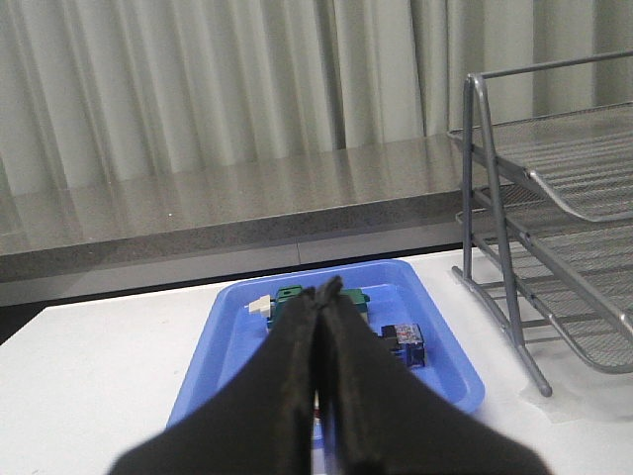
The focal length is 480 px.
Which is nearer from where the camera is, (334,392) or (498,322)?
(334,392)

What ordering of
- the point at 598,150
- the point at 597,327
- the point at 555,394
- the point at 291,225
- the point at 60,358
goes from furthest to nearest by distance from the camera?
the point at 291,225 → the point at 60,358 → the point at 598,150 → the point at 597,327 → the point at 555,394

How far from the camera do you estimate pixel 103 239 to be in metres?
0.763

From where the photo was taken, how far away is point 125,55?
4.224ft

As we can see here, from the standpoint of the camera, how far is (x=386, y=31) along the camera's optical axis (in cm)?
121.5

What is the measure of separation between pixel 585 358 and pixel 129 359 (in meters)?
0.482

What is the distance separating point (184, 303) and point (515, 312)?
0.462 m

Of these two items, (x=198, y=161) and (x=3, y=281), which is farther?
(x=198, y=161)

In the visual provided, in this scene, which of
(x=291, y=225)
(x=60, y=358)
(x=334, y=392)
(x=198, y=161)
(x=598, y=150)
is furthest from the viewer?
(x=198, y=161)

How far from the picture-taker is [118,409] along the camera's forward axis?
0.494 metres

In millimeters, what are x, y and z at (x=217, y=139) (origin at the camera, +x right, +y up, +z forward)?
(-273, 208, 1323)

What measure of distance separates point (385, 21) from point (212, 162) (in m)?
0.591

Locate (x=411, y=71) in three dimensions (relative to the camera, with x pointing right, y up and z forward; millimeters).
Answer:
(242, 368, 1246)

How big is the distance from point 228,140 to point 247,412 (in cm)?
127.4

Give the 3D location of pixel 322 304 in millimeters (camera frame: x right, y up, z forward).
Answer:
(1, -20, 112)

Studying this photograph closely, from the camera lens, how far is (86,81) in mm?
1290

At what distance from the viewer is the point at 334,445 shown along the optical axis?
0.274 feet

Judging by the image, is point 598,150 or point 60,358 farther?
point 60,358

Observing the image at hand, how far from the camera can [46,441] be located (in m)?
0.460

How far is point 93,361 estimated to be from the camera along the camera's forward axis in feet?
1.941

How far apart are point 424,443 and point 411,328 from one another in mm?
443

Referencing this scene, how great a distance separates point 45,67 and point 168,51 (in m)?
0.315

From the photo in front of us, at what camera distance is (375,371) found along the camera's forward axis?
8.2 cm
